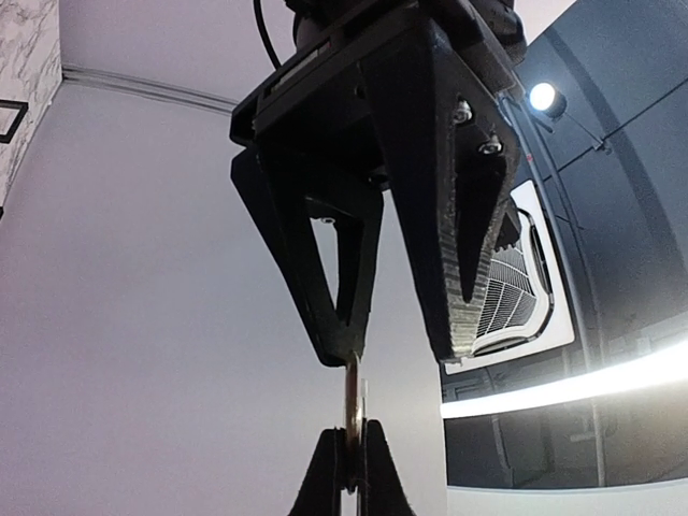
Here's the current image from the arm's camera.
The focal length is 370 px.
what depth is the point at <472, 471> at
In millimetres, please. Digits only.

2072

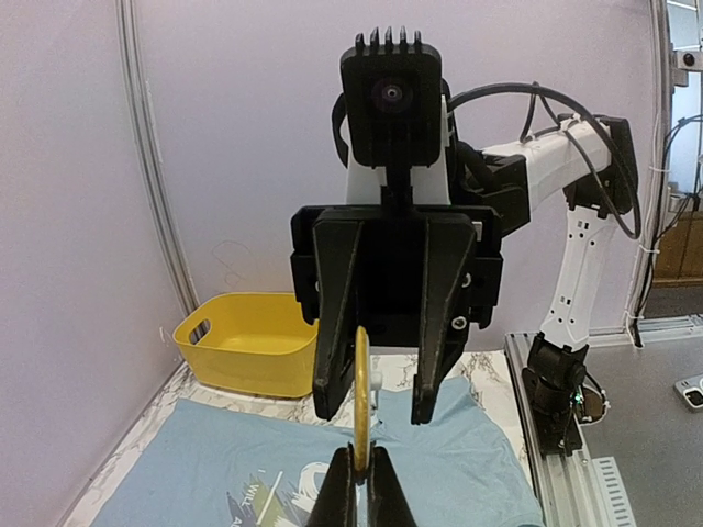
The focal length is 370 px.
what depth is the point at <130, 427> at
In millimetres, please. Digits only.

590

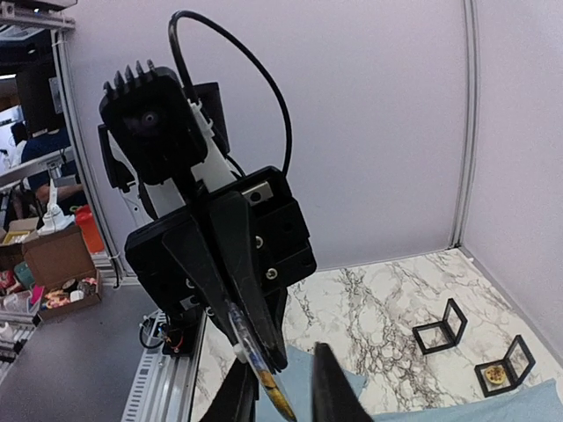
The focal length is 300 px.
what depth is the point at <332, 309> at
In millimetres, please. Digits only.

640

